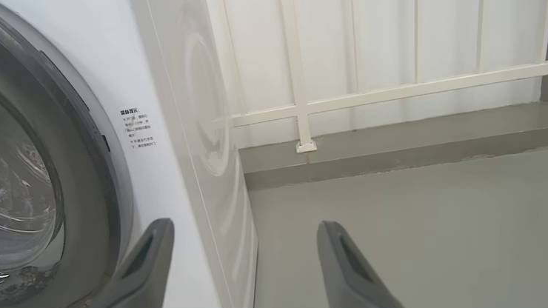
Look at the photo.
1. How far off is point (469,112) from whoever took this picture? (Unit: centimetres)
around 132.5 centimetres
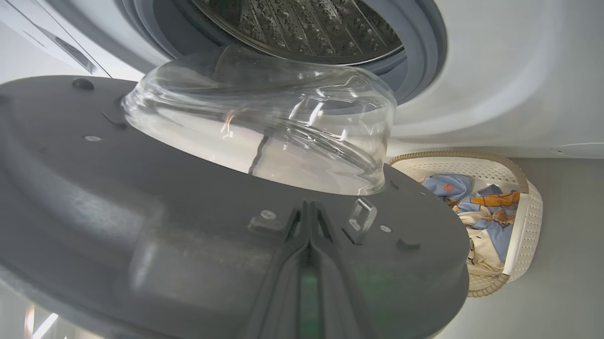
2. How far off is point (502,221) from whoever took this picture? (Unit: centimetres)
around 35.6 centimetres
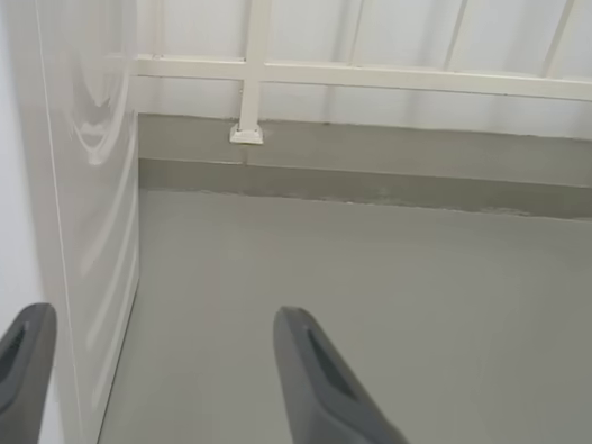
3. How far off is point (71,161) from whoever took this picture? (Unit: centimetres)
around 37.9 centimetres
